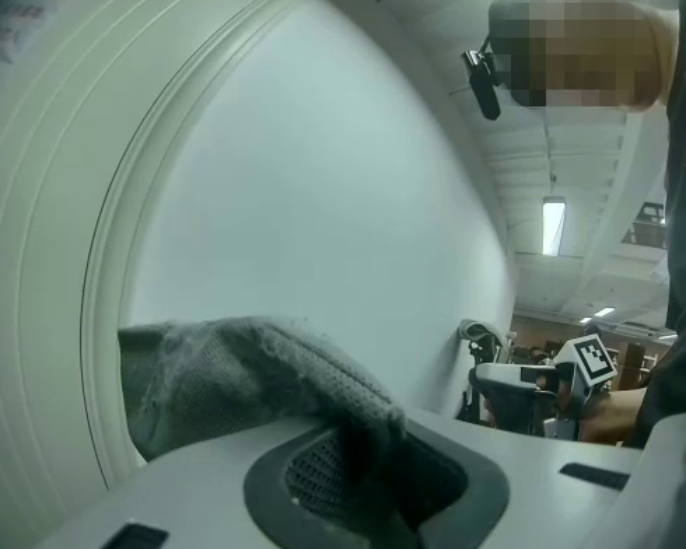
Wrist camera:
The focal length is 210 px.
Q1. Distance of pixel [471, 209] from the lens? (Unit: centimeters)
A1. 138.4 centimeters, roughly.

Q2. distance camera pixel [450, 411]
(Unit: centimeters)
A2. Somewhere near 141.9 centimeters.

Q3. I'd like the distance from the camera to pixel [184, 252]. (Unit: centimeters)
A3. 42.3 centimeters.

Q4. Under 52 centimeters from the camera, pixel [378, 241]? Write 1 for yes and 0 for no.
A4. 0

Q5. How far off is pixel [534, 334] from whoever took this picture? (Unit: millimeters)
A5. About 3824 millimeters from the camera.

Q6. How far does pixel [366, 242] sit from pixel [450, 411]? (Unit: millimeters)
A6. It comes to 1645 millimeters.

